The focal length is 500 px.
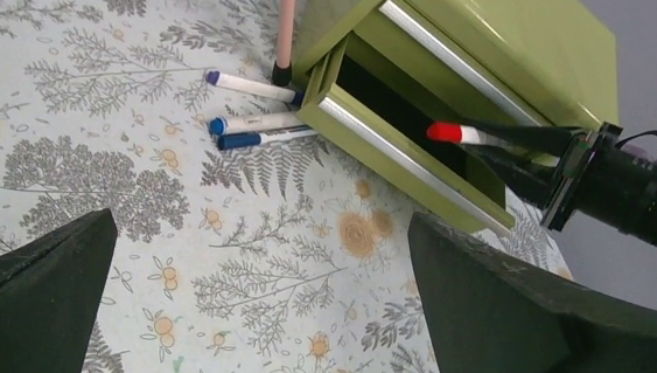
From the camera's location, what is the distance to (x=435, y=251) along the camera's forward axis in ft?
0.433

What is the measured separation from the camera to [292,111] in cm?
49.7

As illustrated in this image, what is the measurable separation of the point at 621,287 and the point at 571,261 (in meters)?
0.063

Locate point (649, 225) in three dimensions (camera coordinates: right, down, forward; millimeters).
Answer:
(228, 27, 391)

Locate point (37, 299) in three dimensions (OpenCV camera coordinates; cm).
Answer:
(-5.8, 2.3, 9.5)

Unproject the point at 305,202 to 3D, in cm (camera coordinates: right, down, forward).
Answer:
(-2.3, 1.4, 46.3)

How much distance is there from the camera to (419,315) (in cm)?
49.9

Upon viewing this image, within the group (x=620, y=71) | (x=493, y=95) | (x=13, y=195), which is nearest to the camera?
(x=13, y=195)

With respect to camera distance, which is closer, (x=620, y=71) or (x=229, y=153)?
(x=229, y=153)

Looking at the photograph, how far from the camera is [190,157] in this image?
403 millimetres

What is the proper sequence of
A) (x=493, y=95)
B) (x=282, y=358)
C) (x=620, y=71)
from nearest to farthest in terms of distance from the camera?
(x=282, y=358) → (x=493, y=95) → (x=620, y=71)

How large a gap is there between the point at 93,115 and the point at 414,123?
354 millimetres

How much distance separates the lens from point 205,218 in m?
0.389

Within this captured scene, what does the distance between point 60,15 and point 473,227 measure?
43.0 cm

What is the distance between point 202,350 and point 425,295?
0.816 feet

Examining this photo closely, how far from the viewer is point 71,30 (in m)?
0.376

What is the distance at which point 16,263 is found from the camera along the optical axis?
3.69 inches

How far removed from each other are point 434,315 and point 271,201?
0.316 m

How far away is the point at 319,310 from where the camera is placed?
0.424 metres

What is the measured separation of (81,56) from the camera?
0.372 meters

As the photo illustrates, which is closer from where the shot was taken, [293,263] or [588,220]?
[293,263]

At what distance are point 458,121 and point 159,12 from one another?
33.5cm

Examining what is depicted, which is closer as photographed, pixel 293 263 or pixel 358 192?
pixel 293 263
